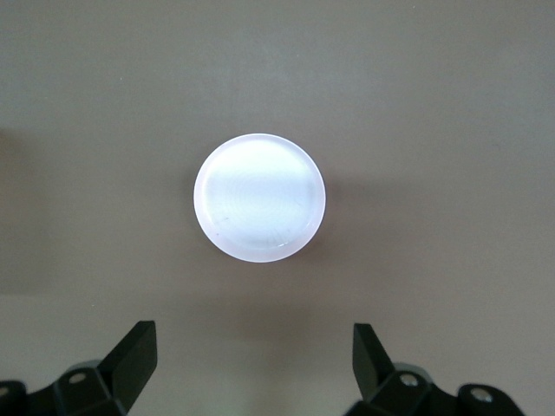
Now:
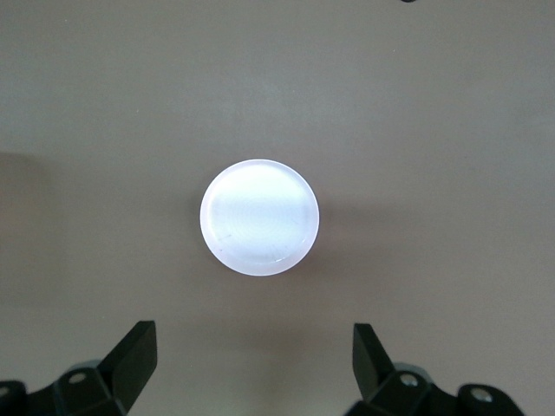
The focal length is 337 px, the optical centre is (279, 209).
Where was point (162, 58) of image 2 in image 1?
[147, 16]
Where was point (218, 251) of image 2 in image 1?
[214, 236]
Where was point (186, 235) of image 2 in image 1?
[178, 217]
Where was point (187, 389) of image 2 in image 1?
[184, 379]
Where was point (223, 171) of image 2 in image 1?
[219, 146]
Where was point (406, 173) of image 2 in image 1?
[422, 150]
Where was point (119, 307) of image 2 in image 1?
[109, 294]
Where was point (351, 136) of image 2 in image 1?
[362, 107]
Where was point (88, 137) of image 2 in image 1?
[66, 108]
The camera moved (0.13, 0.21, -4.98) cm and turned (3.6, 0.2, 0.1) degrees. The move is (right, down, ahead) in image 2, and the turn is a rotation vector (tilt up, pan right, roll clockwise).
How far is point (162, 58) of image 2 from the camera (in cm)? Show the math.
Same point in image 1: (147, 16)
Lens distortion: small
With the camera's turn undone = (147, 16) rotated by (-3.6, -0.2, -0.1) degrees = (150, 43)
Disparity in y = 43 − 58 = -15 px
Pixels from centre = 43 − 209 = -166 px
Depth = (focal length × move down − pixels from centre × move ahead) / disparity = (337 × 0.21 − (-166) × (-4.98)) / (-15) = (70.77 − 826.68) / (-15) = -755.91 / (-15) = 50.4 cm
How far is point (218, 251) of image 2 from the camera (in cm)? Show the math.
Same point in image 1: (214, 236)
Lens distortion: small
With the camera's turn undone = (214, 236) rotated by (-3.6, -0.2, -0.1) degrees = (212, 258)
Disparity in y = 258 − 251 = 7 px, too small to triangulate
Estimated depth ≈ 53.5 cm
